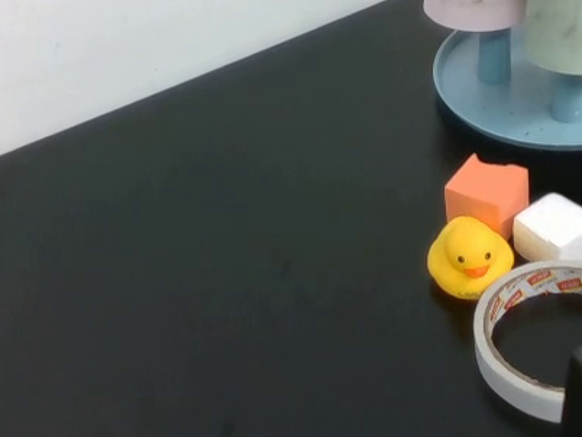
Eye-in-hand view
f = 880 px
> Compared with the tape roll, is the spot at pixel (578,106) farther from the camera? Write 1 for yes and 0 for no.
1
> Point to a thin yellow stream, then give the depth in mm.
The camera can't see the thin yellow stream from here.
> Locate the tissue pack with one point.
The camera can't see the tissue pack from here.
